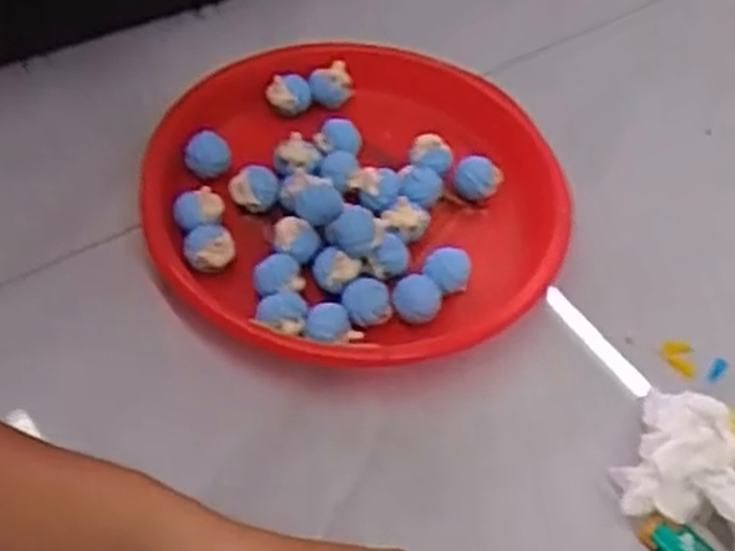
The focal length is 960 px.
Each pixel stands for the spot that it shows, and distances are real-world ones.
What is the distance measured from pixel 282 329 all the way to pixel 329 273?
0.151ft

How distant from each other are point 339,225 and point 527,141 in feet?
0.501

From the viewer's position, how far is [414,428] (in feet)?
1.655

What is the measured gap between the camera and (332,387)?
509 millimetres

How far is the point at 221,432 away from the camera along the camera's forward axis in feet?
1.740

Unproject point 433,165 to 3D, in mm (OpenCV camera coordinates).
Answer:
(41, -68, 598)

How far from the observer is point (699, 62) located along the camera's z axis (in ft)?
2.577

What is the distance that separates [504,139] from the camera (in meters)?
0.630

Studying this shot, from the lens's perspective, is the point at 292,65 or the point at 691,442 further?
the point at 292,65

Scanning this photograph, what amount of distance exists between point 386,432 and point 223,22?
1.114 feet

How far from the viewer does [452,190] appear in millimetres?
604

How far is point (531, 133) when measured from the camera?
62.3cm

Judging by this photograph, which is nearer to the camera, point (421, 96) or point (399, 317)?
point (399, 317)

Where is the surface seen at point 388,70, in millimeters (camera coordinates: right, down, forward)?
(14, -138, 648)

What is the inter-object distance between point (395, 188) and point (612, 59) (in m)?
0.284

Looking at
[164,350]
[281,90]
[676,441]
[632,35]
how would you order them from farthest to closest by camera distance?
1. [632,35]
2. [281,90]
3. [164,350]
4. [676,441]

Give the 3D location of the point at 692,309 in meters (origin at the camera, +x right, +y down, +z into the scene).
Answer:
(0.194, 0.020, 0.566)

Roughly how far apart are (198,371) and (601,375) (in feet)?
0.730

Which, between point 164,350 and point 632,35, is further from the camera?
point 632,35

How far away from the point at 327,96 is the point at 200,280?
179 millimetres

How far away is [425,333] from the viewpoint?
52.6 cm

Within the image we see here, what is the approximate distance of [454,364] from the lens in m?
0.515

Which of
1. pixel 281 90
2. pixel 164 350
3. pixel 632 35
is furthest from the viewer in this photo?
pixel 632 35
